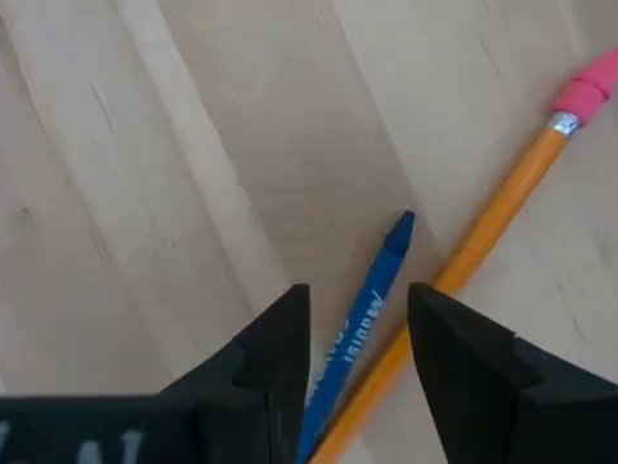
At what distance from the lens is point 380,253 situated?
0.126 m

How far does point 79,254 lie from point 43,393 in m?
0.048

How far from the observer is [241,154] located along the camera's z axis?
0.127m

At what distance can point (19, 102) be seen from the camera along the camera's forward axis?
4.93 inches

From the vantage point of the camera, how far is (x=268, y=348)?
0.070 m

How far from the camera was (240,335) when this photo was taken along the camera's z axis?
0.074 m

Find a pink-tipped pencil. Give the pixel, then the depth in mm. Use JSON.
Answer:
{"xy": [515, 181], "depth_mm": 124}

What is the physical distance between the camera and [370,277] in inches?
4.97

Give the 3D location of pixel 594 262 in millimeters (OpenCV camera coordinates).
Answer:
(91, 10, 130)

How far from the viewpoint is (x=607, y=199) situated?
0.128 metres

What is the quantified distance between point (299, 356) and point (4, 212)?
10.5cm

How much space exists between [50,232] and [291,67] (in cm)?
8.8

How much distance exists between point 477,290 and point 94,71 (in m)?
0.133

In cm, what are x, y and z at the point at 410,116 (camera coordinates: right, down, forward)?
(3.1, -3.5, 12.6)

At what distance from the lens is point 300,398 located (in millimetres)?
86
